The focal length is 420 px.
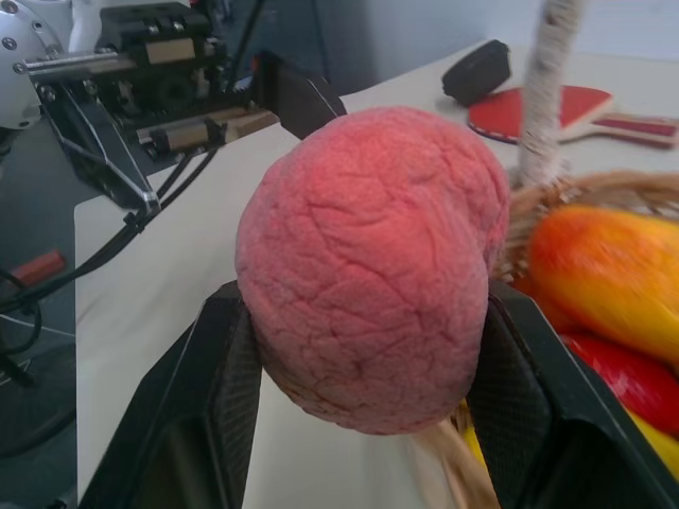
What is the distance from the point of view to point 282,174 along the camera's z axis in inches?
2.98

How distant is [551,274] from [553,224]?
2.6 cm

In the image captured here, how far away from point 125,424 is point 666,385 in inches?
7.70

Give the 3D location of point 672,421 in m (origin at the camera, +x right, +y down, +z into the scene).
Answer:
(0.130, 0.065, 0.159)

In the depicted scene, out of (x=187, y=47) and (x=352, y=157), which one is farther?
(x=187, y=47)

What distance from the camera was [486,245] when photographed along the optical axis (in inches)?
3.16

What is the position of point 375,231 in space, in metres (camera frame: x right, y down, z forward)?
(0.007, -0.003, 0.065)

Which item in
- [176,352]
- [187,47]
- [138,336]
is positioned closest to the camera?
[176,352]

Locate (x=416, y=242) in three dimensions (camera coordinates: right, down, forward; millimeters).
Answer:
(13, -2, 65)

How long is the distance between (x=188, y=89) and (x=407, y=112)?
0.133m

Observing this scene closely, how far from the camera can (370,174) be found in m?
0.069

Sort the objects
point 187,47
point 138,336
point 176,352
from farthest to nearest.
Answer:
point 138,336 > point 187,47 > point 176,352

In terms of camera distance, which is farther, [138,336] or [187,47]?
[138,336]

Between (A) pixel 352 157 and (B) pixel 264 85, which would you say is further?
(B) pixel 264 85

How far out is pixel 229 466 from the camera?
0.064 meters

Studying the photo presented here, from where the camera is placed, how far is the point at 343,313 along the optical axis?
6.6cm

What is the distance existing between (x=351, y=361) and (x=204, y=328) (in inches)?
0.98

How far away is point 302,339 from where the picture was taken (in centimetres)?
7.0

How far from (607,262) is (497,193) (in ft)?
0.412

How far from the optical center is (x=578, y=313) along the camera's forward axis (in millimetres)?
184

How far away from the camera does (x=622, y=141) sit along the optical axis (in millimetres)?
422

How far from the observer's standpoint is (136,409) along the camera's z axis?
61 mm

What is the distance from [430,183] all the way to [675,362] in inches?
6.36
